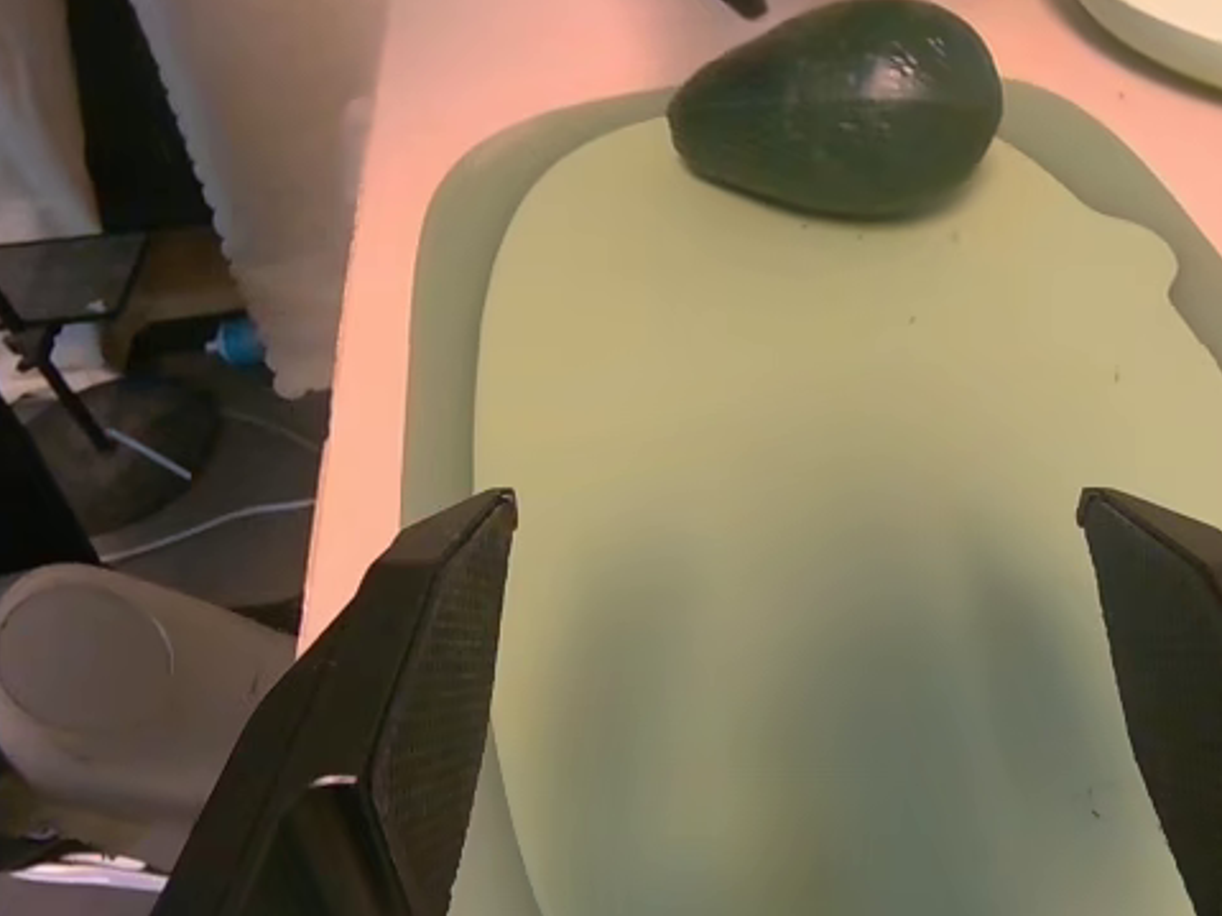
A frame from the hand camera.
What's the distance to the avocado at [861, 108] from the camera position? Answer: about 11in
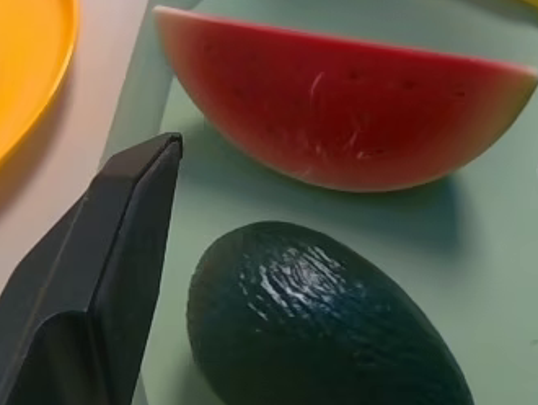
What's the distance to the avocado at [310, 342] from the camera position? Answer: about 6in
